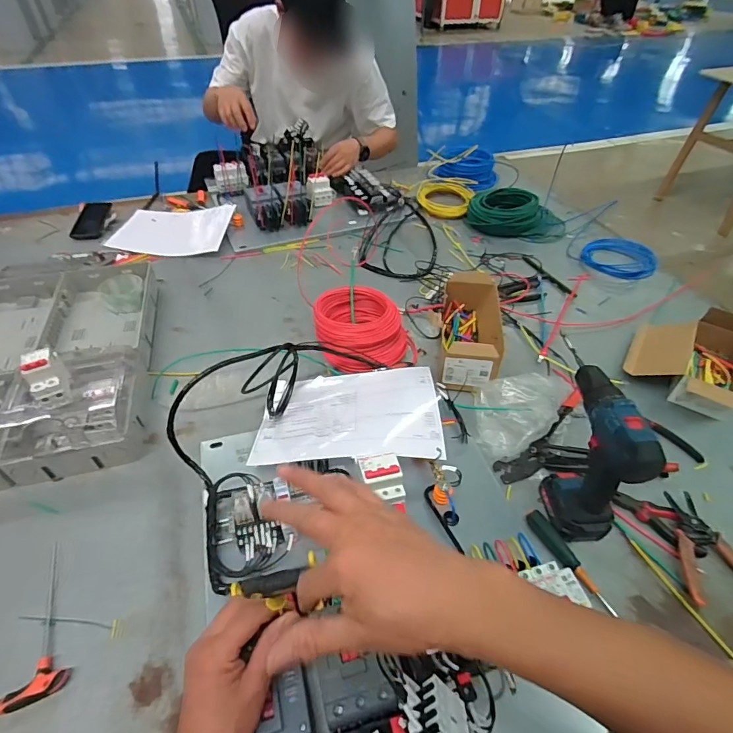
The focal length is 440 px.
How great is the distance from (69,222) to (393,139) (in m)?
1.038

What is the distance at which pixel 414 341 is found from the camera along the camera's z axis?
2.923 feet

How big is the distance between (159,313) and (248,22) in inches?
40.24

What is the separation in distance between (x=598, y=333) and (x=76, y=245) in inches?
50.31

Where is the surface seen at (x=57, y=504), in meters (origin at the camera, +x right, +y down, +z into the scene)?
(-0.448, 0.200, 0.636)

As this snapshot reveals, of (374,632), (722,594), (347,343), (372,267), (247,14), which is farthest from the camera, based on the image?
(247,14)

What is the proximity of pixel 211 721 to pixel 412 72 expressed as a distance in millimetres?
2903

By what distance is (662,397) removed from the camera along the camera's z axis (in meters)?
0.804

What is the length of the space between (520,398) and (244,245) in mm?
794

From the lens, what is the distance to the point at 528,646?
28.5cm

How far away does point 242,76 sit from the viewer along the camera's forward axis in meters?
1.396

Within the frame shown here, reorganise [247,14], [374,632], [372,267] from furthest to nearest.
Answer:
[247,14] → [372,267] → [374,632]

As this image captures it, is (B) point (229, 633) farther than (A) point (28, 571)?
No

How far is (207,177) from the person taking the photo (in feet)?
4.640

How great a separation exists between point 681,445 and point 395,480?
1.601 ft

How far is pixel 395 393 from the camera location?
29.32 inches

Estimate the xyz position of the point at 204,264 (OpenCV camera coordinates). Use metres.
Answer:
(-0.394, -0.247, 1.065)

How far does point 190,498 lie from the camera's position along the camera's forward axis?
637mm

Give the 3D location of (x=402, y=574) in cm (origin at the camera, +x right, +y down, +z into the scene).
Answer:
(2.4, 13.9, 29.4)

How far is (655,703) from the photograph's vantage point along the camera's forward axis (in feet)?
0.928

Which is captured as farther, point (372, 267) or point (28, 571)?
point (372, 267)

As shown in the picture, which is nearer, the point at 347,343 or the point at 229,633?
the point at 229,633

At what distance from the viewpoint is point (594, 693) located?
28.7 centimetres
